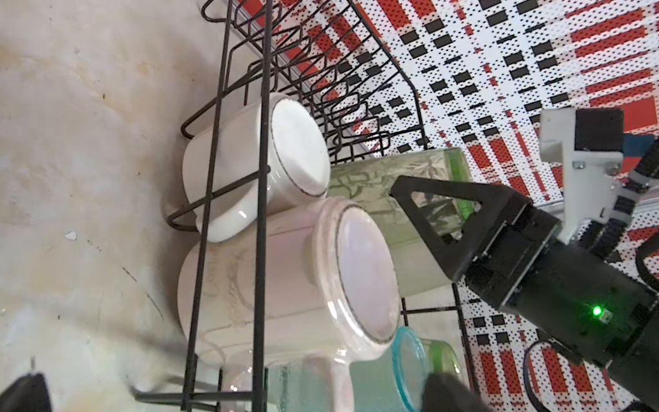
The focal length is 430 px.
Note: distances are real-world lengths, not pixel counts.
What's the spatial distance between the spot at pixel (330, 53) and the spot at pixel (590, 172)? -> I'd say 402 millimeters.
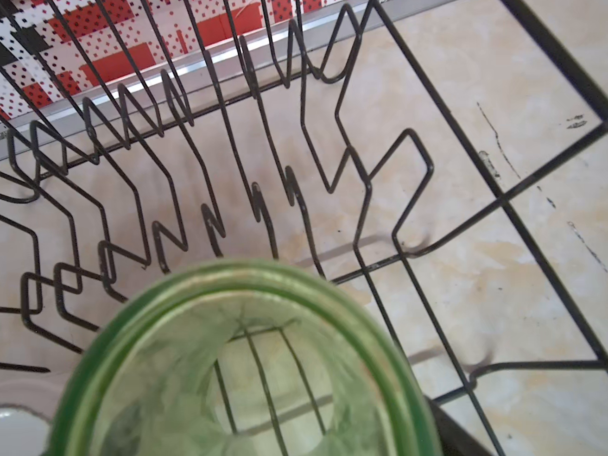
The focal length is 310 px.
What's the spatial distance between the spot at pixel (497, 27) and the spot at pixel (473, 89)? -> I'd say 67 millimeters.
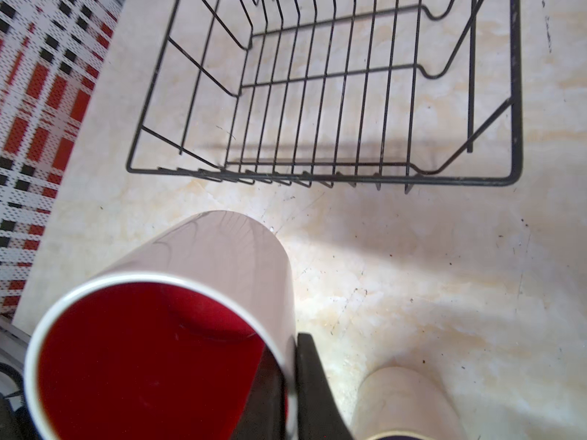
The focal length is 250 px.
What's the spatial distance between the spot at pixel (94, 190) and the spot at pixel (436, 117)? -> I'd say 567 millimeters.
